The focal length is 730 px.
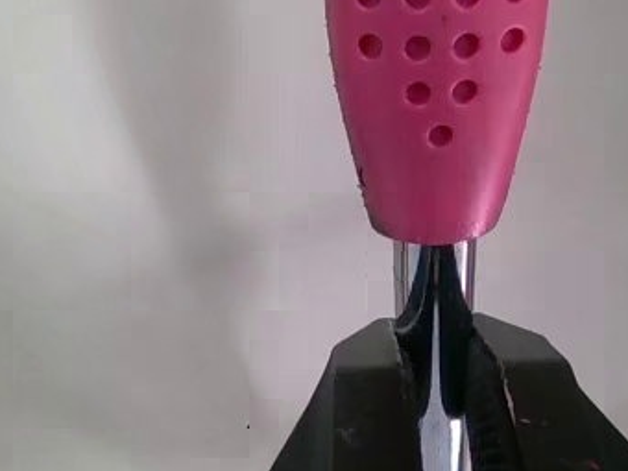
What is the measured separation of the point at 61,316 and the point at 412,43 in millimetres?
92

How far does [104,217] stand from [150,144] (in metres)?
0.02

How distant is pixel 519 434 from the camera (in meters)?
0.07

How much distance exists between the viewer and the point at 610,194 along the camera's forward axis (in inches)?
5.53

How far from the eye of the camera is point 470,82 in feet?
0.26

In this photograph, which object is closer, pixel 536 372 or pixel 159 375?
pixel 536 372

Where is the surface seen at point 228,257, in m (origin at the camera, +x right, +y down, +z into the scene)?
(-0.016, 0.004, 0.138)

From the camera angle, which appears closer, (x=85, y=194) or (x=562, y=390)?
(x=562, y=390)

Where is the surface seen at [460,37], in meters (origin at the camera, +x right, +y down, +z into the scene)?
(0.015, -0.021, 0.077)

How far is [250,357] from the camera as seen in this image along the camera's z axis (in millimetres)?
151

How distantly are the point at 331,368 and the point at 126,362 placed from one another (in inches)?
3.03

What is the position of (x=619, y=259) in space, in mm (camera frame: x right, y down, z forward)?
(64, 5, 149)

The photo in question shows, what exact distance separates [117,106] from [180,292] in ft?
0.12

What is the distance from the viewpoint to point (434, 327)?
0.305 feet

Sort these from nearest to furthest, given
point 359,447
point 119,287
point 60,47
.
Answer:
point 359,447
point 60,47
point 119,287

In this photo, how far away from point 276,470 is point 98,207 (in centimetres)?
7.5

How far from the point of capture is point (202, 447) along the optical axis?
0.528ft

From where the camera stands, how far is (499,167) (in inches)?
3.29

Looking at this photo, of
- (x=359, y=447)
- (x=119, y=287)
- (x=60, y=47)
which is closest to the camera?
(x=359, y=447)

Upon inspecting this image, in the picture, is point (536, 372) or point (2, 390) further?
point (2, 390)

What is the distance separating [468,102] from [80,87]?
0.224ft

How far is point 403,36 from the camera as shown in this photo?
0.250 ft

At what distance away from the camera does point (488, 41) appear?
76mm
